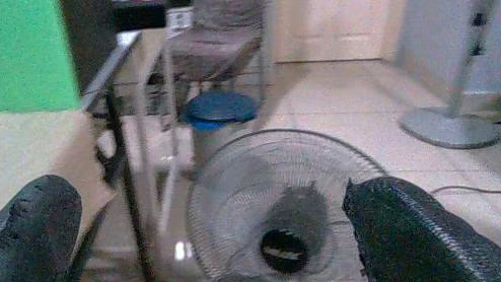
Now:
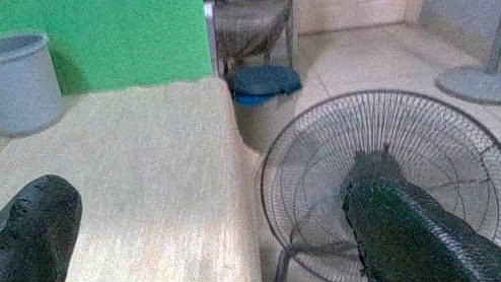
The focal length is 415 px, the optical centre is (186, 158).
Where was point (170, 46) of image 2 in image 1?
[34, 76]
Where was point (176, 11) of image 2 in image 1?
[36, 44]
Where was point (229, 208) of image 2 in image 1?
out of view
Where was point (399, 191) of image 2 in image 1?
on the gripper
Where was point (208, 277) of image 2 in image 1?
out of view
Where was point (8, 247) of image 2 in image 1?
on the gripper
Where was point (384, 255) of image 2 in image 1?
on the gripper
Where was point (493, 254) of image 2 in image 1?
on the gripper
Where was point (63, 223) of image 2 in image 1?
on the gripper
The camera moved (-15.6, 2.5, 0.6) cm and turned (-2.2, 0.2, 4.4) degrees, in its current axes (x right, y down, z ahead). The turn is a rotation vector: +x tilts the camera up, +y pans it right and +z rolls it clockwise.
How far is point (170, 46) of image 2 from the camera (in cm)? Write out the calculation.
Same point in image 1: (34, 76)
Lens distortion: small
With the camera's turn undone = (34, 76) rotated by (2.2, -0.2, -4.4) degrees = (25, 71)
Shift in x = 25 - 170 = -145 px
Pixels from centre = 25 - 186 = -161 px
Depth = (focal length * move right - pixels from centre * move ahead) / shift = (415 * (-15.6) - (-161) * 0.6) / (-145) = (-6474 - (-96.6)) / (-145) = -6377.4 / (-145) = 44.0 cm
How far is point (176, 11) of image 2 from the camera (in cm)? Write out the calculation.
Same point in image 1: (36, 44)
Lens distortion: small
With the camera's turn undone = (36, 44) rotated by (2.2, -0.2, -4.4) degrees = (24, 39)
Shift in x = 24 - 176 = -152 px
Pixels from centre = 24 - 186 = -162 px
Depth = (focal length * move right - pixels from centre * move ahead) / shift = (415 * (-15.6) - (-162) * 0.6) / (-152) = (-6474 - (-97.2)) / (-152) = -6376.8 / (-152) = 42.0 cm
